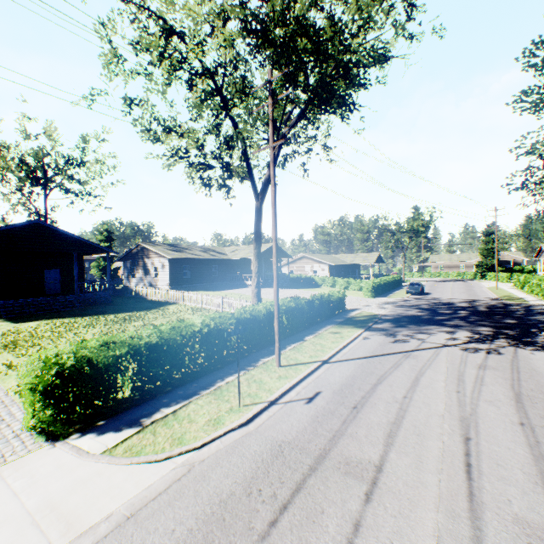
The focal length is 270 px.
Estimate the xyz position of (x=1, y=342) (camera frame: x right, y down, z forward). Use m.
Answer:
(-13.34, 3.46, 13.41)

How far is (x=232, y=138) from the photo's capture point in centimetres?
1505

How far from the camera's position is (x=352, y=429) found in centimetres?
687

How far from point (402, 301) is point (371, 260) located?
1043 inches

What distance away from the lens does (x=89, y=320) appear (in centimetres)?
1773

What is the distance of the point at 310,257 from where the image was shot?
50844mm

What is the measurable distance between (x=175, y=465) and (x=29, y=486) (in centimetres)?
268

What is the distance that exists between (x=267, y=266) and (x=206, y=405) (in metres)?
51.6

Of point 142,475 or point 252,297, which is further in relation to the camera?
point 252,297

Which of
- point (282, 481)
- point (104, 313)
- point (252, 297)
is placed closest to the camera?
point (282, 481)

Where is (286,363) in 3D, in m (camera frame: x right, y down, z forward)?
(0.59, 3.84, 11.45)

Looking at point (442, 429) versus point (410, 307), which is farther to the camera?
point (410, 307)

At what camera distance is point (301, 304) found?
57.1 ft

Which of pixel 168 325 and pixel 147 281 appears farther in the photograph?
pixel 147 281

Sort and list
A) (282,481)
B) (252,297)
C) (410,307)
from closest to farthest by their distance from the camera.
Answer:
(282,481) < (252,297) < (410,307)

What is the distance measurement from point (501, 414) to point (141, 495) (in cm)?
895

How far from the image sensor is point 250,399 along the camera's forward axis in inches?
331

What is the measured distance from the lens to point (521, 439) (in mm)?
6324

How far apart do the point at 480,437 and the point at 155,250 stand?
109 feet

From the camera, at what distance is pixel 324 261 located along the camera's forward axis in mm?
48844

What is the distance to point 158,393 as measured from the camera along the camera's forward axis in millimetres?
8992

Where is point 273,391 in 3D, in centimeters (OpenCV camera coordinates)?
(4, 390, 888)

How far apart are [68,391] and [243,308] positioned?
8481 millimetres
